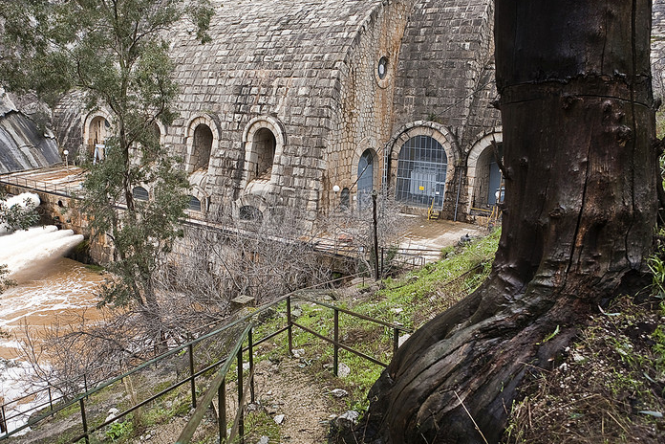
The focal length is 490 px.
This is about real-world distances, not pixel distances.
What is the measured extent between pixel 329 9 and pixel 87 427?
14186 mm

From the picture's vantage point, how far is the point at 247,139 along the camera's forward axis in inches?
596

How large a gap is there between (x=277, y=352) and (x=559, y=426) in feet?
13.8

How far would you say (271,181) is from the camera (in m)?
14.5

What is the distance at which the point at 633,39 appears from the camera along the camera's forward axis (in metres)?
2.56

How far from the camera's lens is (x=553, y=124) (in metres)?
2.59

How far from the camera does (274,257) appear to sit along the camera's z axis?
37.8 feet

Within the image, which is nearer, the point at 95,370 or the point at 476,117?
the point at 95,370

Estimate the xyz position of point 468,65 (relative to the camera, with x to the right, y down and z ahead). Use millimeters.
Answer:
(4135, -4770, 14956)

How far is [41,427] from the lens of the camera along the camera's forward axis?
22.5 ft

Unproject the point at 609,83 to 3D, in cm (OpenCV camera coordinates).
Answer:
(140, -70, 252)

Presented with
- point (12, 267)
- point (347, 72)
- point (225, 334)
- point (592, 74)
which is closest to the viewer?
point (592, 74)

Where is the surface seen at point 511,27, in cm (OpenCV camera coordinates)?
(98, -106, 269)

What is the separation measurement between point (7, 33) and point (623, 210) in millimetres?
11743

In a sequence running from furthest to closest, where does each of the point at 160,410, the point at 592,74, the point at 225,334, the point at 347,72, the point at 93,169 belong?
the point at 347,72 → the point at 93,169 → the point at 225,334 → the point at 160,410 → the point at 592,74

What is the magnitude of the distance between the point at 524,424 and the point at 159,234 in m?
10.1

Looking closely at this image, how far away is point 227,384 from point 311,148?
917 cm

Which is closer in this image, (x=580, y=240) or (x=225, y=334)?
(x=580, y=240)

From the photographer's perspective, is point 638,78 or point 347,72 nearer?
point 638,78

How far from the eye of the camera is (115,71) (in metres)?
10.5

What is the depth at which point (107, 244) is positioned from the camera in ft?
56.2

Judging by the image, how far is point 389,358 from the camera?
5080mm

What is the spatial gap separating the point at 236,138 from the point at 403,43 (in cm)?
637
